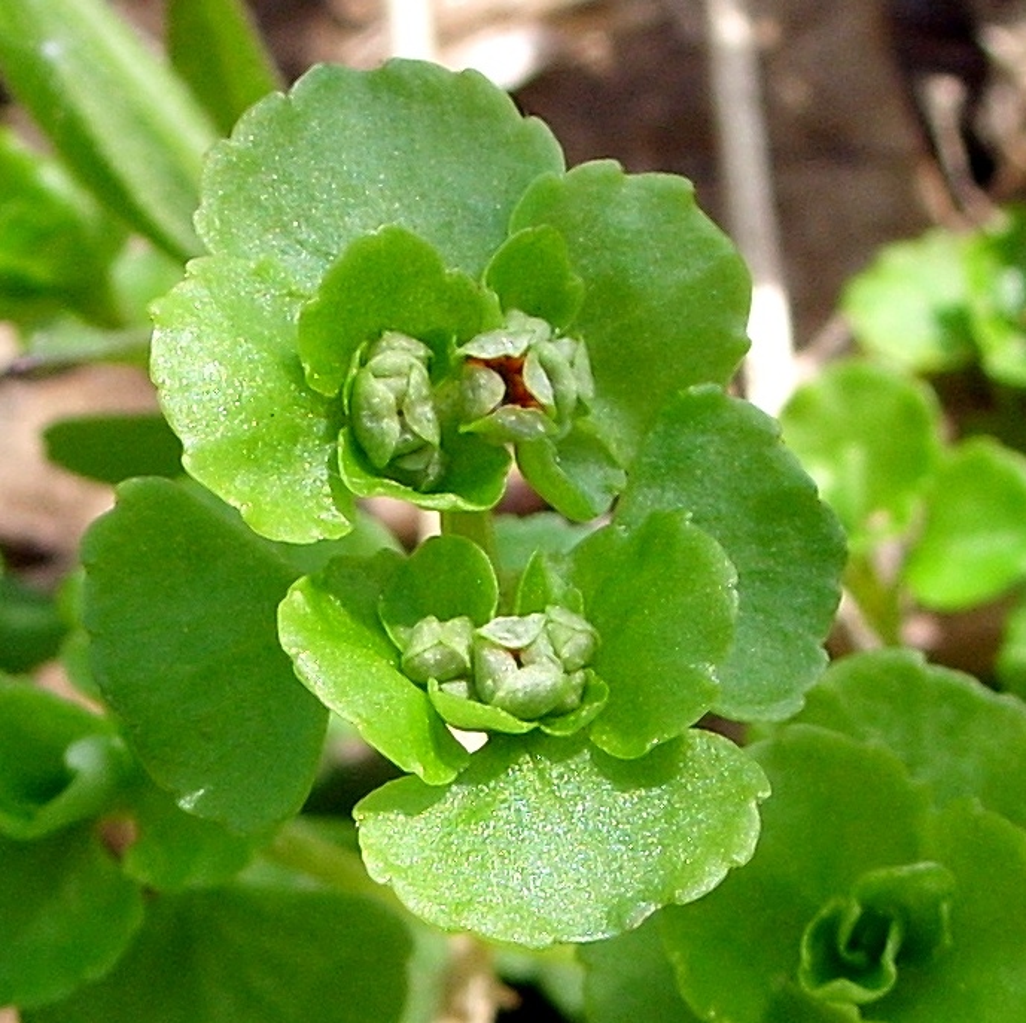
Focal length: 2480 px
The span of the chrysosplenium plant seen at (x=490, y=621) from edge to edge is 18 millimetres.
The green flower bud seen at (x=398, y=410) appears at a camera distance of 63 millimetres.
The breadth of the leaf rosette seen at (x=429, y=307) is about 15 millimetres.
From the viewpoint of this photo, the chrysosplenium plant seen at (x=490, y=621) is 64 millimetres away.
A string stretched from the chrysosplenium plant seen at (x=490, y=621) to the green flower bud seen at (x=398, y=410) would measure 6 millimetres.
